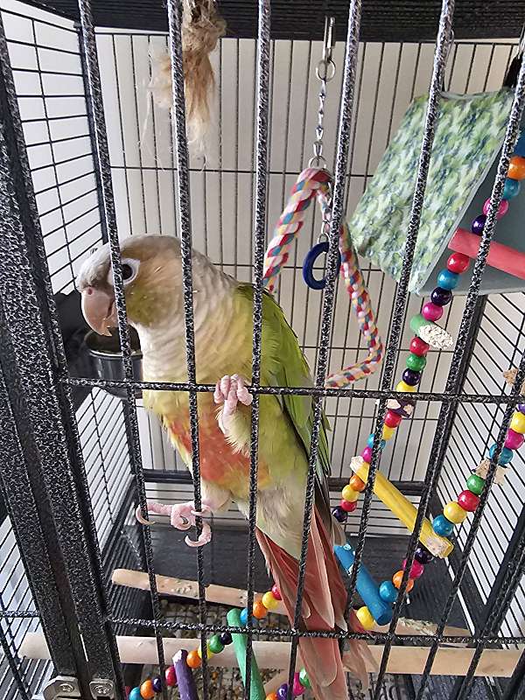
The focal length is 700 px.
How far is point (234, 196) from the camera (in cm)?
59.5
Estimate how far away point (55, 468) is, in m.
0.312
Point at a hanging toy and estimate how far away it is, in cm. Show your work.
Pixel: (346, 251)
Opposite edges: (328, 17), (344, 385)
Size in the image = √((344 - 328)² + (385 - 17)²) = 368 px
Actual size ≈ 24.0 cm
Distance from the camera = focal length · actual size / size in the image = 700 · 24.0 / 368 = 45.7 cm
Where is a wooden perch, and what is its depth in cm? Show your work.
Pixel: (240, 598)
Opposite edges: (111, 577), (468, 634)
Size in the image = √((468 - 111)² + (634 - 577)²) = 362 px
Actual size ≈ 28.9 cm
Distance from the camera = focal length · actual size / size in the image = 700 · 28.9 / 362 = 55.9 cm
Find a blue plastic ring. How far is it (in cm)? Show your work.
Pixel: (311, 263)
Opposite edges: (310, 288), (325, 241)
Size in the image = √((325 - 310)² + (288 - 241)²) = 49 px
Actual size ≈ 3.2 cm
Distance from the camera = focal length · actual size / size in the image = 700 · 3.2 / 49 = 45.7 cm
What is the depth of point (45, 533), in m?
0.328
